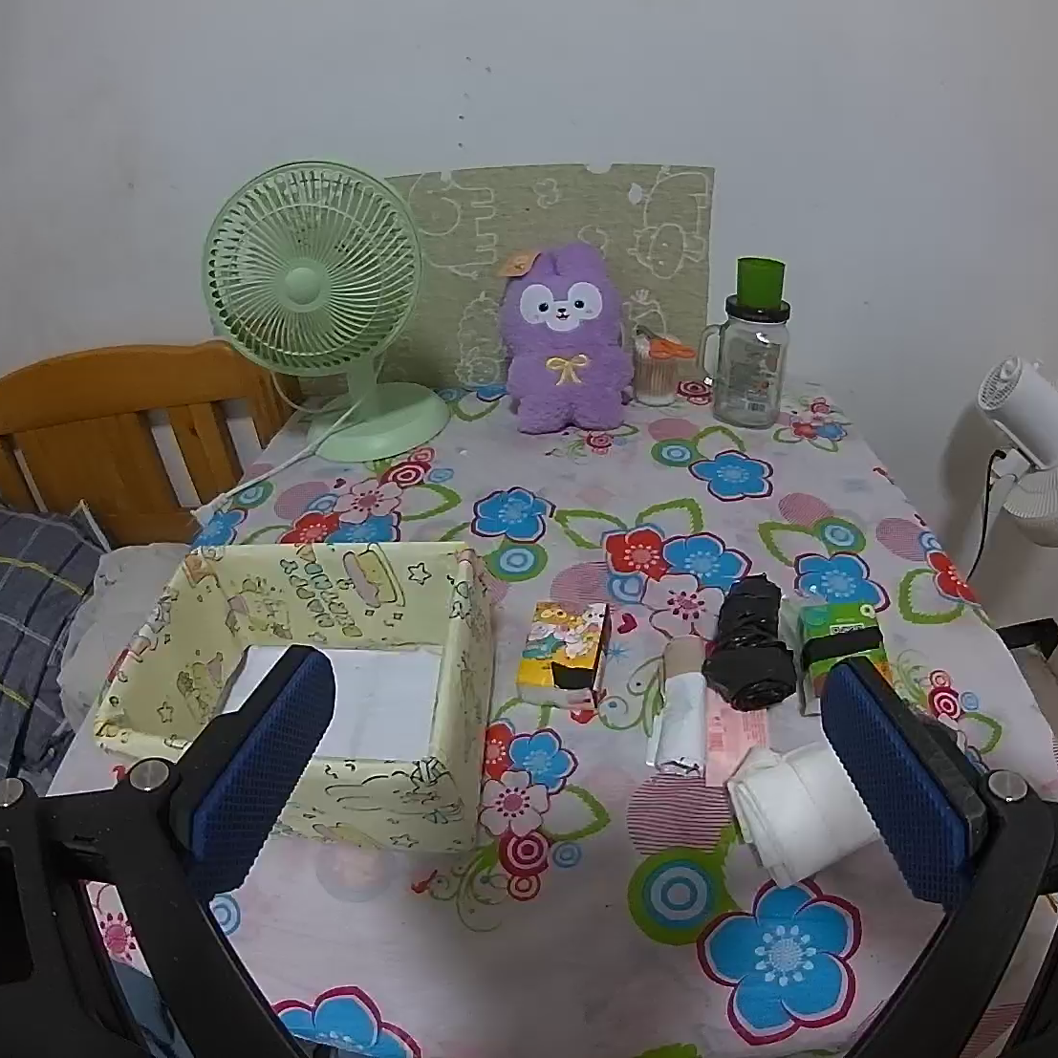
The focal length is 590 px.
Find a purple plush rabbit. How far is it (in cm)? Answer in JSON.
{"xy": [559, 317], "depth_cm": 64.1}
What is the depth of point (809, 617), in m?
0.367
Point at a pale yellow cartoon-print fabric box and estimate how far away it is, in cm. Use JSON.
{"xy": [405, 593], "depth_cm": 35.9}
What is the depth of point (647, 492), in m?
0.563
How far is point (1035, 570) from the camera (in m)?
1.051
